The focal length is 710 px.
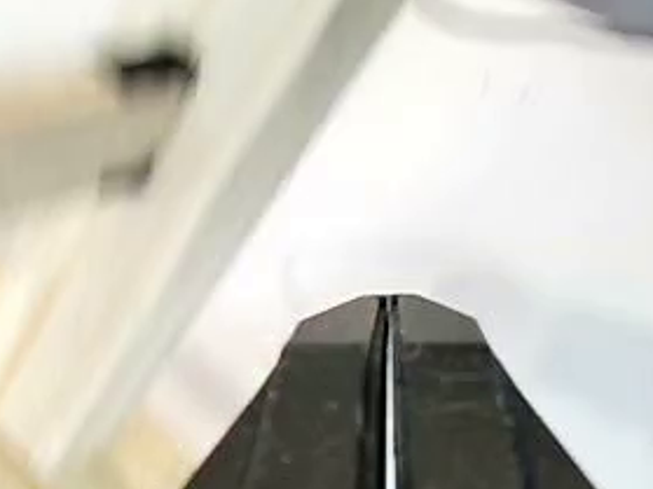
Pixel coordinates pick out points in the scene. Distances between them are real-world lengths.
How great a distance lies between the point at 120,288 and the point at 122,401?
0.124 ft

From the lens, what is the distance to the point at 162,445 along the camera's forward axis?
20.2 centimetres

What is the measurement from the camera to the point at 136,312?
145mm

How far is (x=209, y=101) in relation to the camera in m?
0.119

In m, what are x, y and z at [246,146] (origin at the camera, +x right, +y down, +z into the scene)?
(-0.013, -0.016, 0.118)

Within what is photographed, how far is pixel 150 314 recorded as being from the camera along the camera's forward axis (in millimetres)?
145

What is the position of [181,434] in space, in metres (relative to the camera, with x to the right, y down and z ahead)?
(-0.042, 0.055, 0.209)

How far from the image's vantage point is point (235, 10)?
0.112 m

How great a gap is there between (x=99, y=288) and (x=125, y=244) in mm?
15

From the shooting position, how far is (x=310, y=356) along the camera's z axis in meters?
0.077

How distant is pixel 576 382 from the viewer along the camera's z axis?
0.273 metres

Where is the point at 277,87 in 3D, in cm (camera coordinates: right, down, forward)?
(-0.7, -2.4, 11.2)

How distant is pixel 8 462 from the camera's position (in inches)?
7.46

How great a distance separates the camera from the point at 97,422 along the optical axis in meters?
0.172
